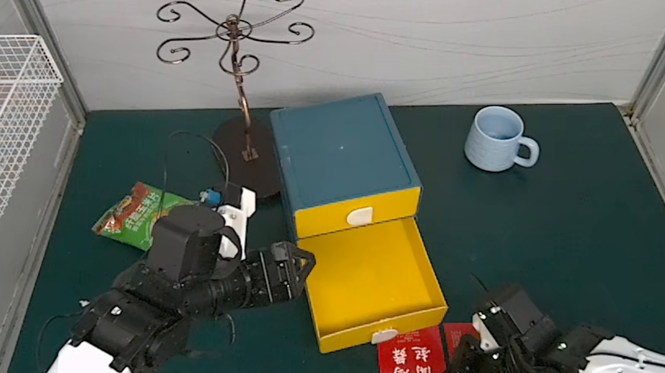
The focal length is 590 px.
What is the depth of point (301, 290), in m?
0.679
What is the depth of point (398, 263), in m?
0.917
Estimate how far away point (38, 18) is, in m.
1.057
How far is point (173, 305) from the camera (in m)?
0.564
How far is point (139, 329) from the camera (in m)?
0.519
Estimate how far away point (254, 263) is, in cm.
66.0
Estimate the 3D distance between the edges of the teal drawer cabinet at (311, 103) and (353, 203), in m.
0.200
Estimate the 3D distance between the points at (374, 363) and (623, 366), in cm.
40.4
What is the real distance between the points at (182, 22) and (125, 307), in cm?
52.2
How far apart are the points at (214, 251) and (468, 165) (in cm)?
69.3
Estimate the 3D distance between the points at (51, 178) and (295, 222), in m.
0.627
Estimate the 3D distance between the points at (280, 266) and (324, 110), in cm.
33.4
